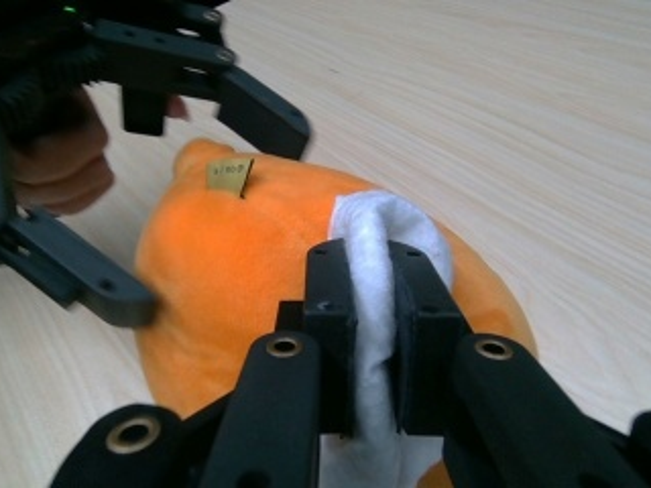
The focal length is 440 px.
Q1. What's the depth to the white wipe located at column 381, row 253? Round it. Write numbers in words.
A1. Four inches.

Q2. Which is farther out, the surface at column 363, row 257 or the surface at column 440, row 269?
A2. The surface at column 440, row 269.

Q3. Could you estimate how far the surface at column 285, row 137 is from the camera? Round it. Write numbers in words.
A3. Seven inches.

Q4. Camera-to-surface at column 214, row 230 range? Round it. Write numbers in words.
A4. Five inches.

Q5. Estimate the real-world distance between the surface at column 572, row 214 and the white wipe located at column 381, row 253. Round it. Write numbers in words.
A5. Eight inches.

